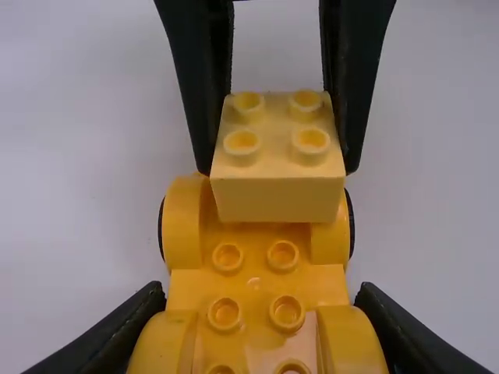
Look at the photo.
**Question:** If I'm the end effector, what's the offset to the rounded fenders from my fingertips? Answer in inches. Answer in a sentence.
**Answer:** In gripper coordinates, the offset from the fingertips to the rounded fenders is 0.9 inches left, 0.9 inches up and 0.2 inches forward.

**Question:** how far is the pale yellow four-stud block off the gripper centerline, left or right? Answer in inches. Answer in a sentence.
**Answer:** The left/right gap between the gripper fingers and the pale yellow four-stud block measures 0.2 inches right.

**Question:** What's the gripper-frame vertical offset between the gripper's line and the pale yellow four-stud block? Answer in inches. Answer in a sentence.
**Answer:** To bring the jaws onto the pale yellow four-stud block vertically in the wrist view, the gripper should travel 1.7 inches up.

